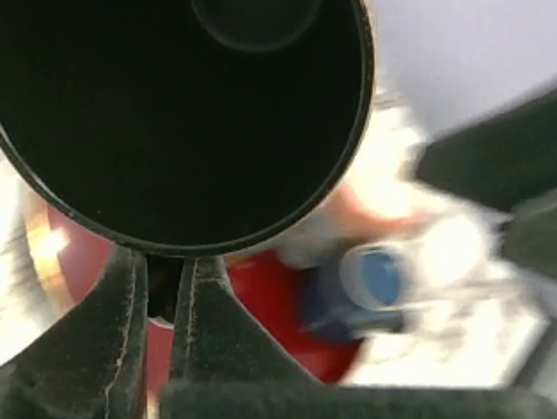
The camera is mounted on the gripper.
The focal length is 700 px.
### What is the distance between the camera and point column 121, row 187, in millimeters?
132 millimeters

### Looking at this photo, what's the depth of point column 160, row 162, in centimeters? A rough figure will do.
14 centimeters

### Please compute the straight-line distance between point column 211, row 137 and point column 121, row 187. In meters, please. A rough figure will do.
0.03 meters

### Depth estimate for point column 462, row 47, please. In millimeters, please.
717 millimeters

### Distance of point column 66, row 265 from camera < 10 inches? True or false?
False

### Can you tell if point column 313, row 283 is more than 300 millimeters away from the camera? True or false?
True

